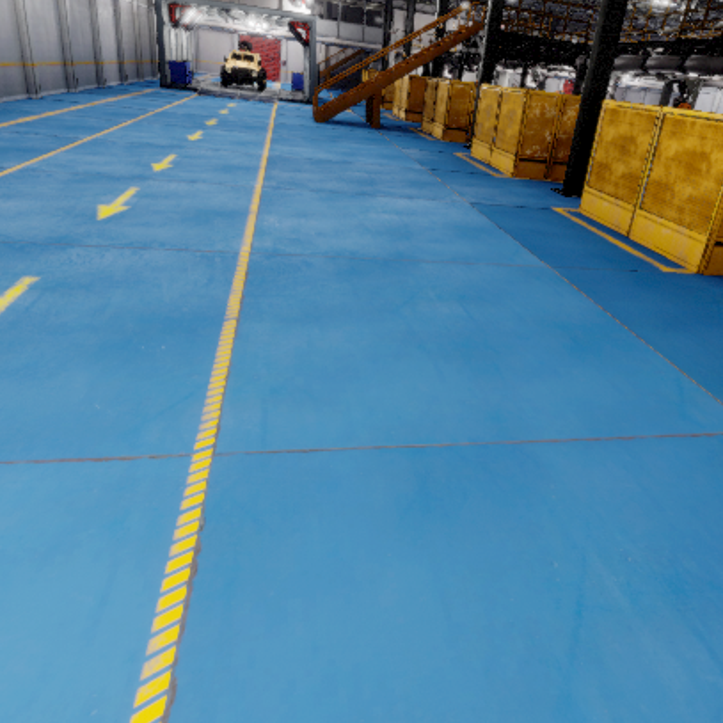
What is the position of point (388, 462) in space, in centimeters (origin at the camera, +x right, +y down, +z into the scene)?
(19, 62, 360)

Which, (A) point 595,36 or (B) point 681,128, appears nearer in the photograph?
(B) point 681,128

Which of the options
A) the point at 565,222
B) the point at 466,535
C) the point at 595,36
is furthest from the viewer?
the point at 595,36

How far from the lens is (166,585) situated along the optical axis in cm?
276

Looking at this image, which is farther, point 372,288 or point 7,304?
point 372,288

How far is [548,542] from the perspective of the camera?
10.0ft

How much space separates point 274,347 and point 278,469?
1.61 meters

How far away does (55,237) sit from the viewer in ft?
23.1

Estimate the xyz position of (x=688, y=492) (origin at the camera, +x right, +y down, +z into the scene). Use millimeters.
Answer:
(2095, 837, 3456)

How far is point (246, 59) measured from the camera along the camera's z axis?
3392 cm

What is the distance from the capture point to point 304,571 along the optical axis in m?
2.85

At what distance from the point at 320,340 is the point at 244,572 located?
100 inches

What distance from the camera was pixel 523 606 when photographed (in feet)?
8.82

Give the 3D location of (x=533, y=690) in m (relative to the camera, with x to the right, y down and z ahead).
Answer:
(0.71, 1.33, 2.34)

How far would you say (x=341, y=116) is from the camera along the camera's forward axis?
27.1 m

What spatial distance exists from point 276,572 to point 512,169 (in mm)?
14405

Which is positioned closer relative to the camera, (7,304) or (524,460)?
(524,460)

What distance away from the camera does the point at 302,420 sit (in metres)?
3.97

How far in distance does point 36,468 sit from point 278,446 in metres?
1.29

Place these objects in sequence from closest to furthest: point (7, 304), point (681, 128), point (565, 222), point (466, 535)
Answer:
point (466, 535), point (7, 304), point (681, 128), point (565, 222)

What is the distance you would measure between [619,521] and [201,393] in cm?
287

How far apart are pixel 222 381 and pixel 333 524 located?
1.68 m

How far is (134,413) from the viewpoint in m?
3.95
